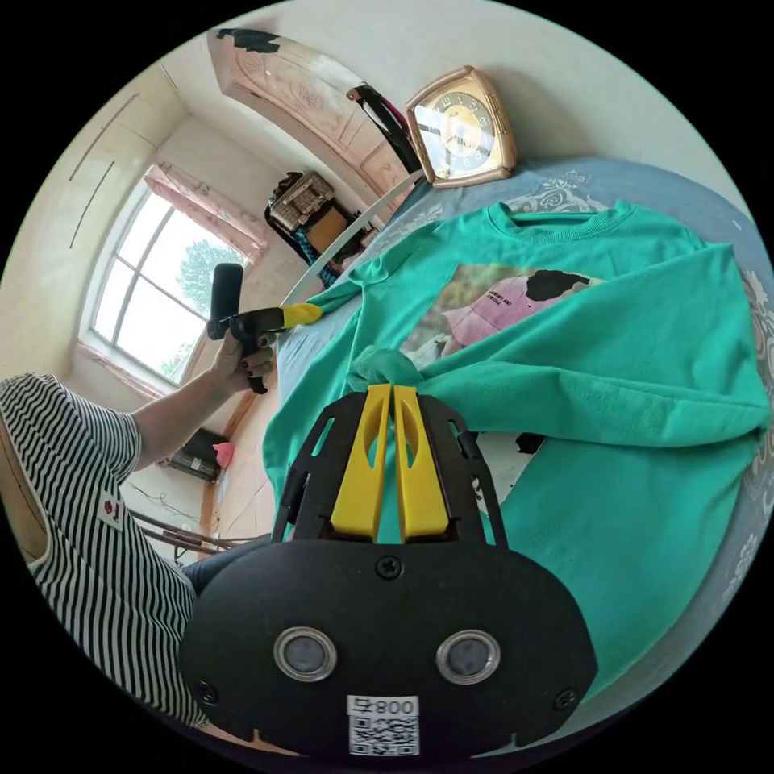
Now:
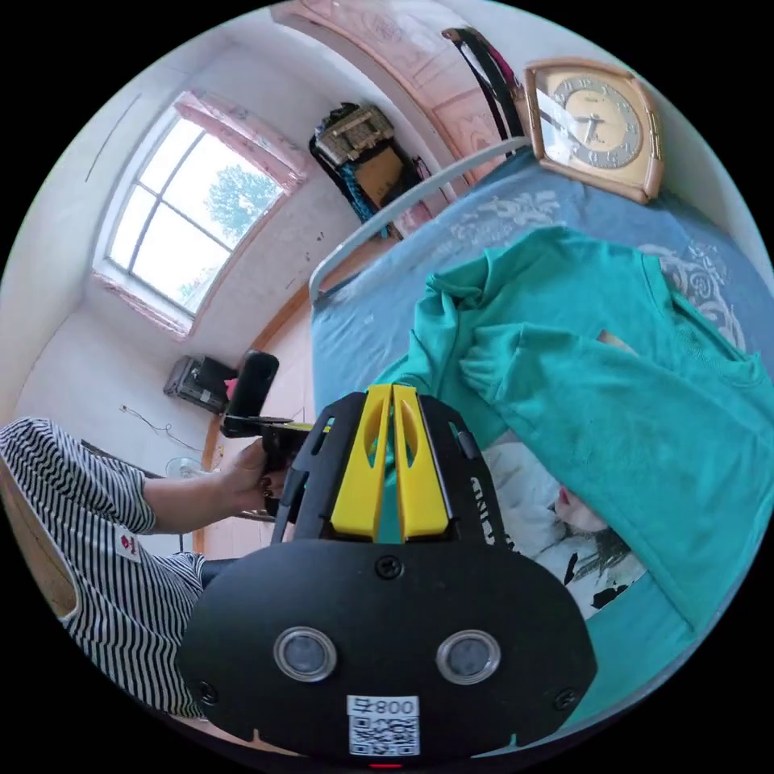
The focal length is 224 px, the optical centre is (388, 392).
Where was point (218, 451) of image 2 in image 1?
[214, 515]
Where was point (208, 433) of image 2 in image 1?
[203, 500]
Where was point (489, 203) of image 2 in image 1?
[397, 229]
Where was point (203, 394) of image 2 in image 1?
[194, 462]
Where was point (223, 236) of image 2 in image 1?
[198, 310]
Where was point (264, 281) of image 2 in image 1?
hidden
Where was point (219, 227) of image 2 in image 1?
[193, 304]
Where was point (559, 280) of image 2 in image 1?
[430, 254]
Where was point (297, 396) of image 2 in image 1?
hidden
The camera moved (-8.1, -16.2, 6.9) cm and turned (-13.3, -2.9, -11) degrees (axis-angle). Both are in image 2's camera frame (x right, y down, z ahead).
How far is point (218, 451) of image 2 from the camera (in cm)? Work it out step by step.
Same point in image 1: (214, 515)
Lens distortion: too large to triangulate
Depth ≈ 247.2 cm
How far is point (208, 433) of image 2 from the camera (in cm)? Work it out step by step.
Same point in image 1: (203, 500)
Lens distortion: too large to triangulate
Depth ≈ 277.6 cm
